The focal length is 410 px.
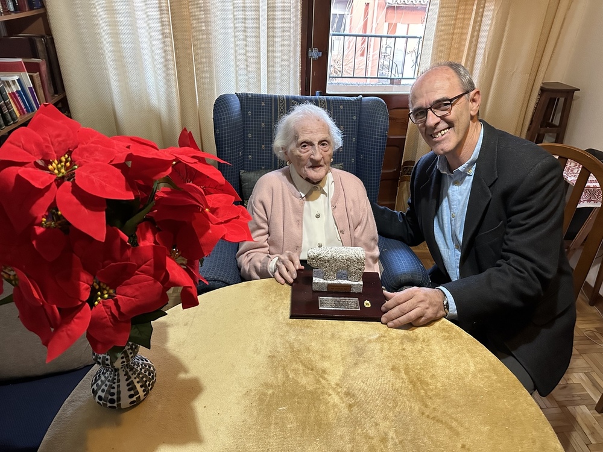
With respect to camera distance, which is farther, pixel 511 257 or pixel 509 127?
pixel 509 127

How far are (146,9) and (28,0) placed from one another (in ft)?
1.89

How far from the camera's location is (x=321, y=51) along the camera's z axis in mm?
2629

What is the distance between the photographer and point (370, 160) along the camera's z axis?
2.09 meters

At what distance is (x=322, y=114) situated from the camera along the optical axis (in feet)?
5.69

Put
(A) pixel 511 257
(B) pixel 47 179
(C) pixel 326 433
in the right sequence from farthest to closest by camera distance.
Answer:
1. (A) pixel 511 257
2. (C) pixel 326 433
3. (B) pixel 47 179

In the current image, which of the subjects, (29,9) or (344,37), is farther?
(344,37)

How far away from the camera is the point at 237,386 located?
986 millimetres

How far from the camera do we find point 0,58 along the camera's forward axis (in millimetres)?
2170

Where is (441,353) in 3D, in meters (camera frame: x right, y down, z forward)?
(0.37, 0.34, 1.10)

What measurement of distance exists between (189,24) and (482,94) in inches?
74.5

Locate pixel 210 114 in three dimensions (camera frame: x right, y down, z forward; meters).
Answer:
(-0.56, -0.68, 2.54)

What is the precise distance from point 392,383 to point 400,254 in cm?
81

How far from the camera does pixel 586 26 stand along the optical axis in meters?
2.63

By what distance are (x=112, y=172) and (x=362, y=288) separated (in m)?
0.93

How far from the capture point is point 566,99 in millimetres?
2670

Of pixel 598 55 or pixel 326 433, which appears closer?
pixel 326 433

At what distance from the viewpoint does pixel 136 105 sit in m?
2.43

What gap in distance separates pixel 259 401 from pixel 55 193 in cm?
64

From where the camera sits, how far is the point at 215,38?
7.75ft

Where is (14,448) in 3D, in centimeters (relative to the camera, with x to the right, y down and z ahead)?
(-74, 58, 107)

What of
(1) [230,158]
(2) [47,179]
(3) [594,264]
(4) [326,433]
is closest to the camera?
(2) [47,179]

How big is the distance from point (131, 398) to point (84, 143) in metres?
0.57
